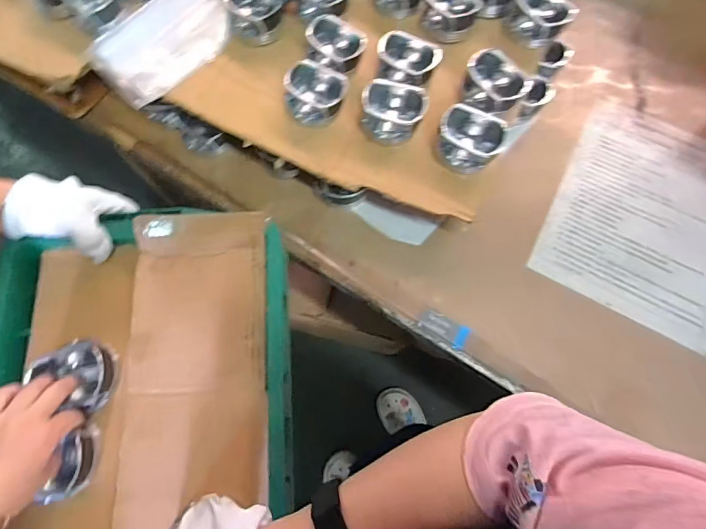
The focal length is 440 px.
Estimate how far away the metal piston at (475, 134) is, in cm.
51.9
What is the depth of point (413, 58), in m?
0.555
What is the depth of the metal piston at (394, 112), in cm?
54.7
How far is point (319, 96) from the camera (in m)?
0.539
